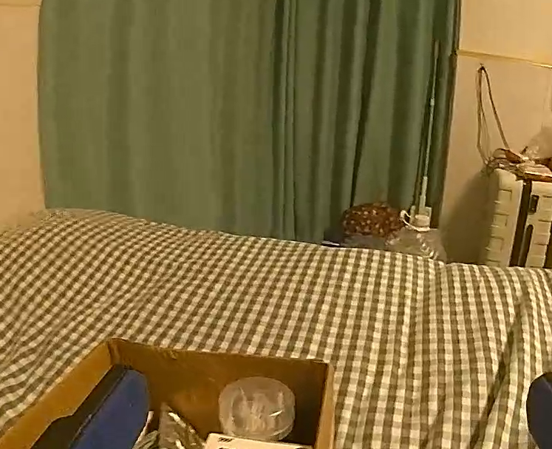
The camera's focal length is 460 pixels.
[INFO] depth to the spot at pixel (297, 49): 230.6 centimeters
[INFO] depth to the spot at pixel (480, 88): 202.9 centimeters
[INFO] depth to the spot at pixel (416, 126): 224.5 centimeters
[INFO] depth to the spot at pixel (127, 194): 134.0 centimeters
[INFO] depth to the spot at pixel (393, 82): 225.6 centimeters
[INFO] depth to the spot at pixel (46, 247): 71.4 centimeters
